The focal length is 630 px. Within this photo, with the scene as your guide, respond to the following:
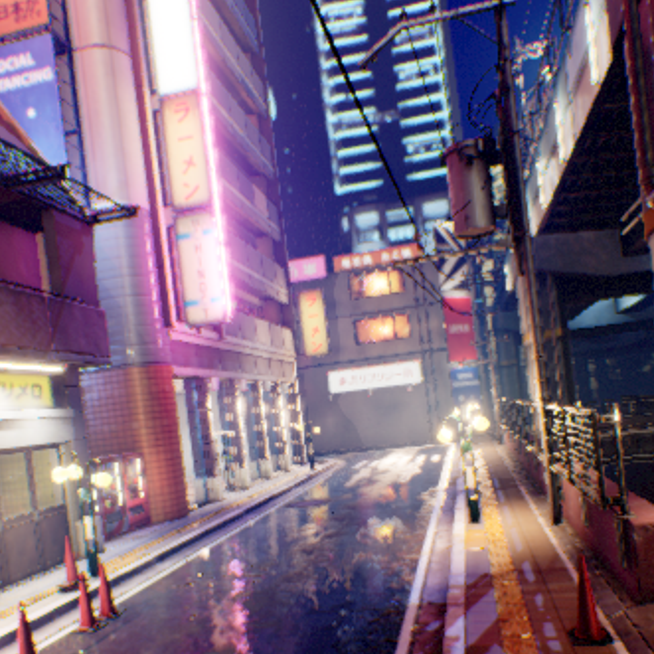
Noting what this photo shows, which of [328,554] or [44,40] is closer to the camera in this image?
[328,554]

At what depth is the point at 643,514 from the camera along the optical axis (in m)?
6.95

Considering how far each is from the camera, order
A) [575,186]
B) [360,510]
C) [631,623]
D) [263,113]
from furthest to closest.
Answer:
[263,113], [575,186], [360,510], [631,623]

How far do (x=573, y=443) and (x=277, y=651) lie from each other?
2487 centimetres

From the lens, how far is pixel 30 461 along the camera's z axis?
12.5 metres

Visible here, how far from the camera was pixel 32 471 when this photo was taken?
12485 mm

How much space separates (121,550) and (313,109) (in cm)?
6731

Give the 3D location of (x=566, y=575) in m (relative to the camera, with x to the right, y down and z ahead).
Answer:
(3.27, 3.41, 8.17)

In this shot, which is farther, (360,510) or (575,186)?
(575,186)

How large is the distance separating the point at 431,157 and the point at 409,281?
109 feet

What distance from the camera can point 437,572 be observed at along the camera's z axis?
9.77m

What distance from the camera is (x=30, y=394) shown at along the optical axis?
1264 centimetres

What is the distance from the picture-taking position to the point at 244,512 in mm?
18085

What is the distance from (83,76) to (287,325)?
53.0 ft

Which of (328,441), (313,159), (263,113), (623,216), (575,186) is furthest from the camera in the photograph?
(313,159)

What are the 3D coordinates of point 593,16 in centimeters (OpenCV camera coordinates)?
(602, -681, 1542)

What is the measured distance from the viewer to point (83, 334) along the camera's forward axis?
1325cm

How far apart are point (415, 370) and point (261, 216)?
15944mm

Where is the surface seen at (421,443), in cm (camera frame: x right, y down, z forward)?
(600, 753, 3907)

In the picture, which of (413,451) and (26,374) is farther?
(413,451)

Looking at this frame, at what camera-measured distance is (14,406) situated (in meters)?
12.1

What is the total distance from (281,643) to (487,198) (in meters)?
8.48

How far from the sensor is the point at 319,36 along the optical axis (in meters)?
75.5
